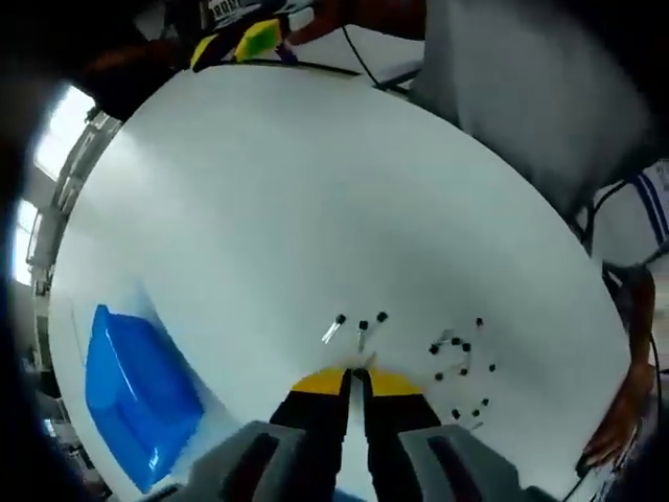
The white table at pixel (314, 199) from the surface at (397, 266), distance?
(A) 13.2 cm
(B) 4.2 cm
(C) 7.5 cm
(C)

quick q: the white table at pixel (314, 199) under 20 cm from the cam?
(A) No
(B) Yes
(B)

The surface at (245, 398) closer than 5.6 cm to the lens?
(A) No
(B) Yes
(A)

